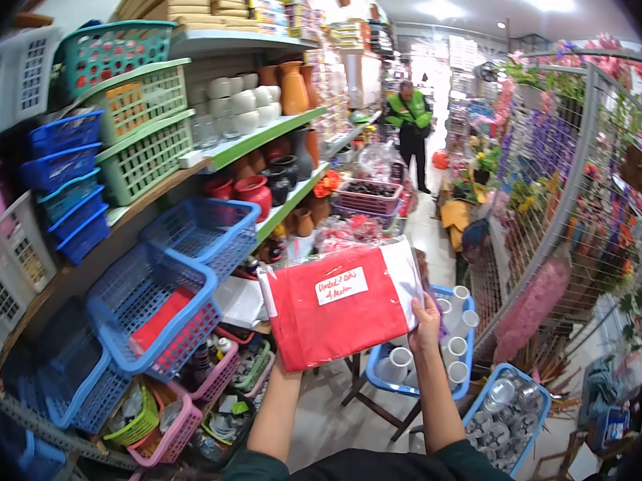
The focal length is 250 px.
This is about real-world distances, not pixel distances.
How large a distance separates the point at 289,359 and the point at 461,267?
2.03m

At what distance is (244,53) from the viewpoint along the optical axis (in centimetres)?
100.8

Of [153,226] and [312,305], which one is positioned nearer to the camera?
[312,305]

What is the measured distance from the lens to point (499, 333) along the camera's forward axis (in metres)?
0.89

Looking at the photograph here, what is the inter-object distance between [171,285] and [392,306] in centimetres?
64.2

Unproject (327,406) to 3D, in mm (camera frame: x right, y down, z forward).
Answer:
(45, 1041, 1280)

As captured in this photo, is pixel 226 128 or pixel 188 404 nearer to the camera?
pixel 188 404

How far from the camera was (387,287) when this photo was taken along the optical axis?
44.7 cm

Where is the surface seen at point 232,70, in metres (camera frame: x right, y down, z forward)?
(-0.457, -0.876, 0.985)

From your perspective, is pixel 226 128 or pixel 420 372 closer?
pixel 420 372

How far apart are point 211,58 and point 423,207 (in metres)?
2.51

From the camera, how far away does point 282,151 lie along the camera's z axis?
114.2cm

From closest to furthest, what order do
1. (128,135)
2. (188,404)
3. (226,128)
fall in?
(128,135), (188,404), (226,128)

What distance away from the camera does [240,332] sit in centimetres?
91.5

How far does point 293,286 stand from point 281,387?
187mm

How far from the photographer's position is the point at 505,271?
103.2cm

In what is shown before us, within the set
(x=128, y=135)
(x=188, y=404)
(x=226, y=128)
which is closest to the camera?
(x=128, y=135)

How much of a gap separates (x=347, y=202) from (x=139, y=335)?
56.60 inches

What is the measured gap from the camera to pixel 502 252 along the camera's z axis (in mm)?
1159

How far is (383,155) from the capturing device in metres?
2.15

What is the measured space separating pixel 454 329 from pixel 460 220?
5.748ft

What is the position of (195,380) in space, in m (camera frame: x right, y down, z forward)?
(-0.446, 0.500, 0.687)

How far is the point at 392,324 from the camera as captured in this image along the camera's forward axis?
1.355 feet
